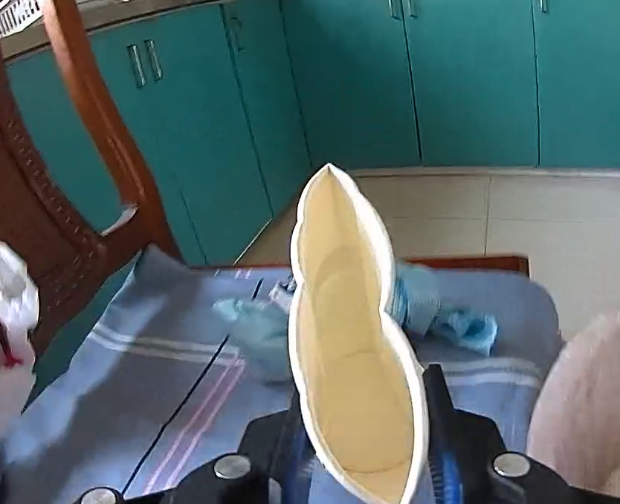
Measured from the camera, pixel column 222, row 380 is 36.9 centimeters away.
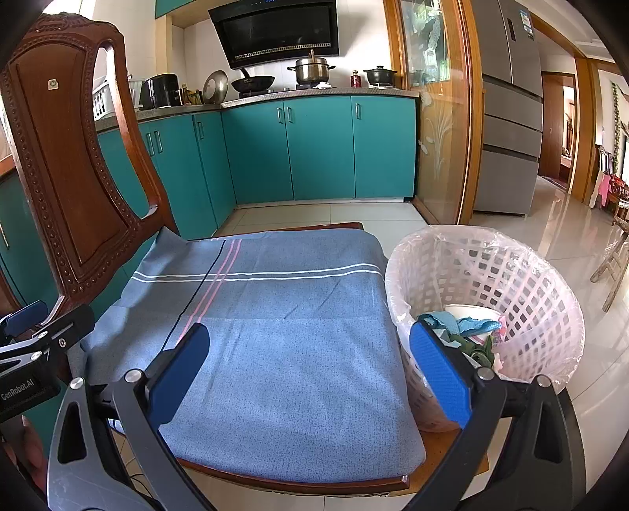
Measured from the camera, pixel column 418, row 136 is 135.5 centimeters away.
